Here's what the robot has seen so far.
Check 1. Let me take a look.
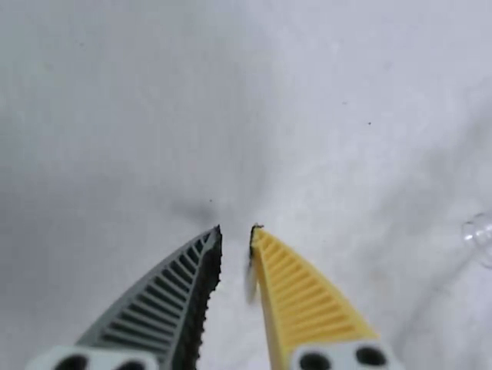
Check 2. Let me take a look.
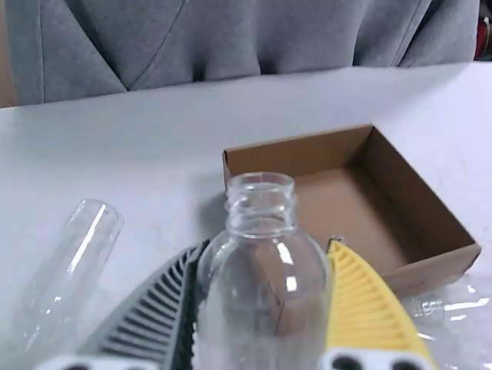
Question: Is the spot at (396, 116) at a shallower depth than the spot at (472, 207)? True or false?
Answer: False

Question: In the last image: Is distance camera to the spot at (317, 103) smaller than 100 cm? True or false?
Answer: True

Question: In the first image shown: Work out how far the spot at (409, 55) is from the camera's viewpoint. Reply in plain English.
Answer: Somewhere near 13.6 cm.

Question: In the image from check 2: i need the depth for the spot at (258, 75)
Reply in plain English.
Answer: Around 47.9 cm.

